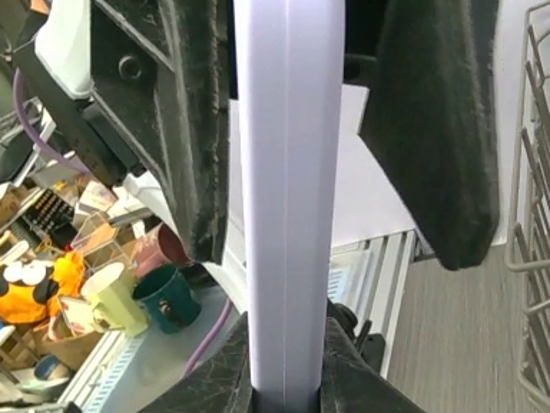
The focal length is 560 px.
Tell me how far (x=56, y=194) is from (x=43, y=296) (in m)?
1.342

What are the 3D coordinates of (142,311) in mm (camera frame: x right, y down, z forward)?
(-216, 173, 914)

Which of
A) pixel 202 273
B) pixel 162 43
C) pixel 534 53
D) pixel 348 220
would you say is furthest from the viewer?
pixel 202 273

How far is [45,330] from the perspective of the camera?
104.49 inches

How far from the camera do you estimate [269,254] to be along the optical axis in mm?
80

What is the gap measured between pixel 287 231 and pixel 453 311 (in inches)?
23.79

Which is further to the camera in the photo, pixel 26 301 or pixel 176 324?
pixel 26 301

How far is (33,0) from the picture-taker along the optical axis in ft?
2.552

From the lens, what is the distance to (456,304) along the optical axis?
2.106ft

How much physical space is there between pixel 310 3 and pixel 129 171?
17.28 inches

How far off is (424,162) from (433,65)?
0.020 meters

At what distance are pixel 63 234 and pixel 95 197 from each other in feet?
0.974

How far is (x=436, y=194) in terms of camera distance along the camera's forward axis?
0.381 ft

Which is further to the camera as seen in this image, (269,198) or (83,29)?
(83,29)

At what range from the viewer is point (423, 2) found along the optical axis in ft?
0.405

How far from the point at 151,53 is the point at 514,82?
0.606m

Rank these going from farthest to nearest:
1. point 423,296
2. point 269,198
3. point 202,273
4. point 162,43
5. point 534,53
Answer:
point 202,273 > point 423,296 > point 534,53 > point 162,43 > point 269,198

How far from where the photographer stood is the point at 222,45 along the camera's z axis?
0.102 m

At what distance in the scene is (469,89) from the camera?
0.366ft

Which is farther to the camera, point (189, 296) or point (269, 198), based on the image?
point (189, 296)

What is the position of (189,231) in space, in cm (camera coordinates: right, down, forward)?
(-1.5, 0.5, 10.2)

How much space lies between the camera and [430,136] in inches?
4.68

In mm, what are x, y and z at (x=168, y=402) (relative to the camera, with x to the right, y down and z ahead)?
(-16, 30, 83)
